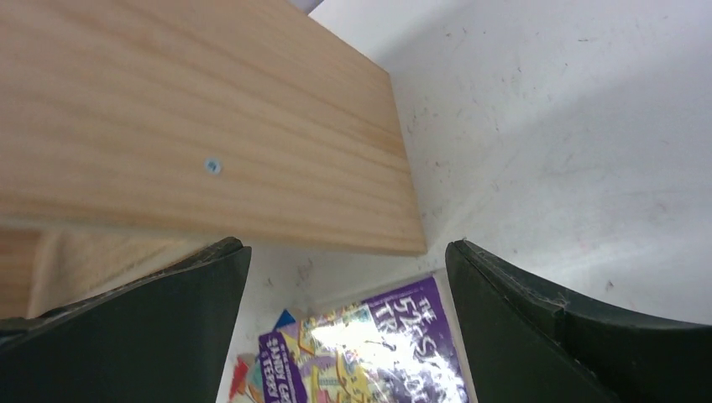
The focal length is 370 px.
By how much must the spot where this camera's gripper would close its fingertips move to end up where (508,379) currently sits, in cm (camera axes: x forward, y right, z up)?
(-5.5, 4.3, -2.8)

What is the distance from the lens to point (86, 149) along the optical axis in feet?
0.48

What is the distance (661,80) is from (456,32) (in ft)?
0.57

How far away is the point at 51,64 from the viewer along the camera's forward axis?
0.15 metres

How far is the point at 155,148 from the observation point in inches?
6.71

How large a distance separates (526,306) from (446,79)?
0.992 ft

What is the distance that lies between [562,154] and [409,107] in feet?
0.50

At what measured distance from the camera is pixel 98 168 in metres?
0.15

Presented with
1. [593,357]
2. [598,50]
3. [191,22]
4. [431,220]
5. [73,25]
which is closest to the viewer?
[593,357]

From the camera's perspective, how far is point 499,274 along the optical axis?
0.339 ft

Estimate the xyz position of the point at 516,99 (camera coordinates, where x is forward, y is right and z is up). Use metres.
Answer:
(0.300, 0.135, 0.084)

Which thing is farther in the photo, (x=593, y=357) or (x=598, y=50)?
(x=598, y=50)

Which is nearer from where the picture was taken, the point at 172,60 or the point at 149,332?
the point at 149,332

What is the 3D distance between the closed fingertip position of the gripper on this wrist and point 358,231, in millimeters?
118

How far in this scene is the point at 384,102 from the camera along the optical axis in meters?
0.36

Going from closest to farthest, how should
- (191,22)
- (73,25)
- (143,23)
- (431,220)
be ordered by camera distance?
(73,25) < (143,23) < (191,22) < (431,220)

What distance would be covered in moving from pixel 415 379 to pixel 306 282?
182mm

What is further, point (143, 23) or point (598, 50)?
point (598, 50)

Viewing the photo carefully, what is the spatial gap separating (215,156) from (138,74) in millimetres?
52

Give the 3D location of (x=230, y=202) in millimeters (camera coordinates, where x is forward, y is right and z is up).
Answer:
(193, -65, -1)

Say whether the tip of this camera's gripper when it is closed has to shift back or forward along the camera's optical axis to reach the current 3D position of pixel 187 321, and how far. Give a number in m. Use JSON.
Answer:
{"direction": "back", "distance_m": 0.053}

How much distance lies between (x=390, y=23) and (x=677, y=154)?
0.29 meters

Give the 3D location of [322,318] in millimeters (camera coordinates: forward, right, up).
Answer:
(342, -29, -111)

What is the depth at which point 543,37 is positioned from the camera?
0.960 ft

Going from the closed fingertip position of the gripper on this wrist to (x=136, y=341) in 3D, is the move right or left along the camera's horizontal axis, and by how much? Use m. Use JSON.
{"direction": "left", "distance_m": 0.041}

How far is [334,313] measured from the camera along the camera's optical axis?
13.32 inches

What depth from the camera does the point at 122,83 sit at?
0.547ft
